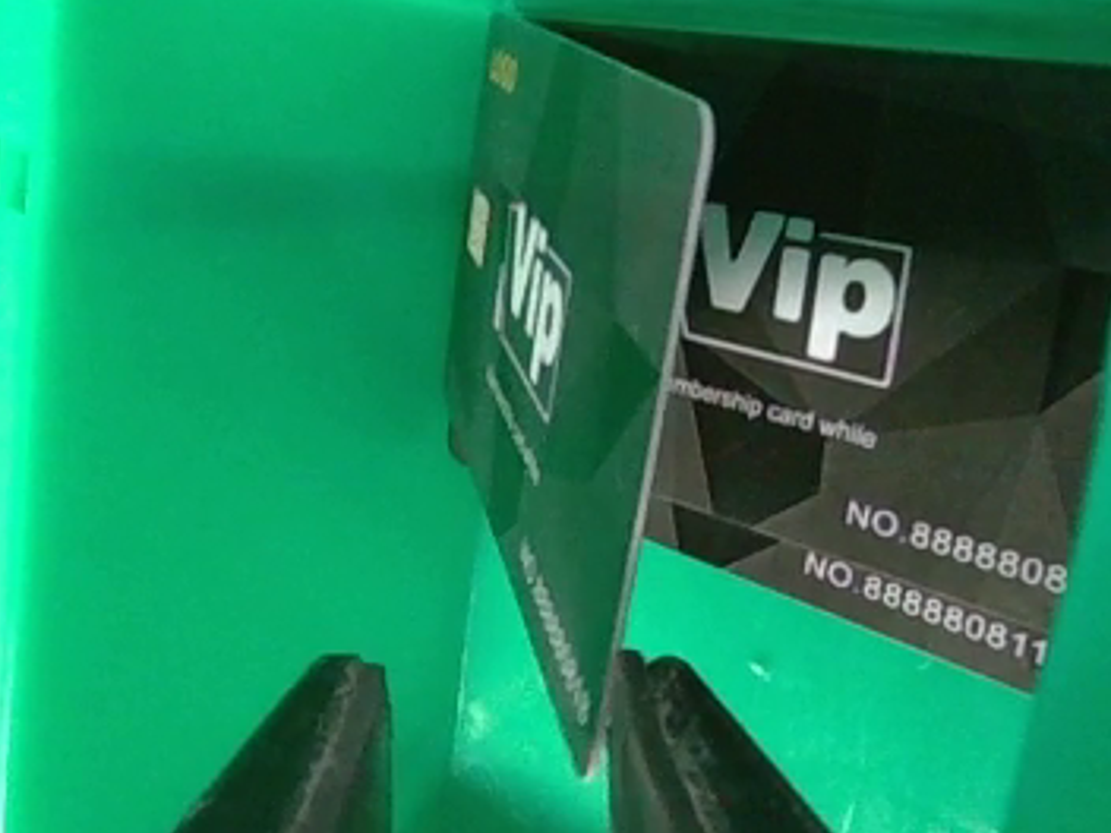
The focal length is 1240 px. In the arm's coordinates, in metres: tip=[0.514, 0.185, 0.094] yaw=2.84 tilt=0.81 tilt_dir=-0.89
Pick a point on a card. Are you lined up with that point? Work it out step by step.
Card: pixel (588, 149)
Spot straight below the gripper: (821, 590)
Error right in the image ~ -0.004 m
Error up in the image ~ 0.046 m
Image right, in the arm's axes = (cos(yaw), sin(yaw)) = (cos(2.84), sin(2.84)) = (-0.955, 0.297)
Image up, in the arm's axes = (-sin(yaw), cos(yaw)) = (-0.297, -0.955)
Move = error right * image right + error up * image up = -0.004 * (-0.955, 0.297) + 0.046 * (-0.297, -0.955) = (-0.010, -0.045) m
Goal = tip + move = (0.514, 0.185) + (-0.010, -0.045) = (0.504, 0.140) m
Length of the move = sqrt((-0.010)**2 + (-0.045)**2) = 0.046 m
Lined up (within 0.02 m)? 0.046 >= 0.02, so no
